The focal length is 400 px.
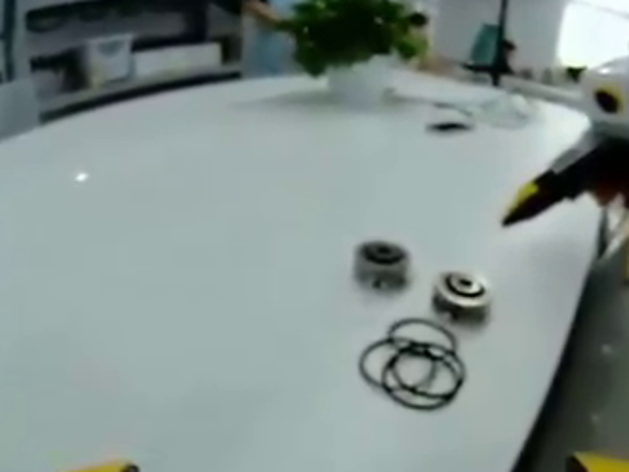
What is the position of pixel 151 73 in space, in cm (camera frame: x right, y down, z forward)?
(-105.6, -106.6, 232.2)

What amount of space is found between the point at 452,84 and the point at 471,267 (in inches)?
58.43

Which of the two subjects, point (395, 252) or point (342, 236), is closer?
point (395, 252)

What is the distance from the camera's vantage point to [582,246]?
362mm

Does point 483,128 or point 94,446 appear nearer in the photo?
point 94,446

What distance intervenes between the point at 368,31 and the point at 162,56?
6.637 feet

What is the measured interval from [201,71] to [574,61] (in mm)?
4081

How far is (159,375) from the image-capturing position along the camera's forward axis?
21.0 cm

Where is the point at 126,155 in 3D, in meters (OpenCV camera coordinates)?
(-0.294, -0.132, 0.579)

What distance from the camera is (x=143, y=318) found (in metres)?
0.252

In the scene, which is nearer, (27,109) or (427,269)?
(427,269)

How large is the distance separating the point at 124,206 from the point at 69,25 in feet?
8.277

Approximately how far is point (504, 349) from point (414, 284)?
0.282 feet

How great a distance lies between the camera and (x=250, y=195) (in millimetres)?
433

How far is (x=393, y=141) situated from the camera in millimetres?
652

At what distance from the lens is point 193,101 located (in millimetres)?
999

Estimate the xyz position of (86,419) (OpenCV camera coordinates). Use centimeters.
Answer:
(-12.5, 9.4, 17.7)

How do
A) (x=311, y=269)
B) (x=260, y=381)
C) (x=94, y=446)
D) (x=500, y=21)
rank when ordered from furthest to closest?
(x=500, y=21)
(x=311, y=269)
(x=260, y=381)
(x=94, y=446)

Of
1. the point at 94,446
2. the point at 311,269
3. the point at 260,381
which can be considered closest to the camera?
the point at 94,446

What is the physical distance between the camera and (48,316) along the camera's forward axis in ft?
0.810

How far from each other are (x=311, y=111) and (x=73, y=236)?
2.040 feet

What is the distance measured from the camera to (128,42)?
2085mm

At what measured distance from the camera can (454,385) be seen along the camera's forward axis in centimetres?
20.8
